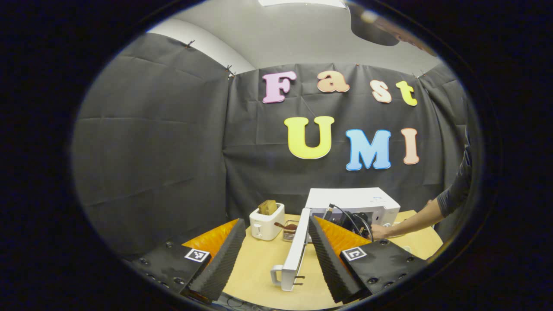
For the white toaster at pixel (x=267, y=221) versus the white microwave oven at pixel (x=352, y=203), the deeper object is the white toaster.
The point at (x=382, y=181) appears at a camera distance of 31 inches.
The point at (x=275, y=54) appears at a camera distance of 70 inches.
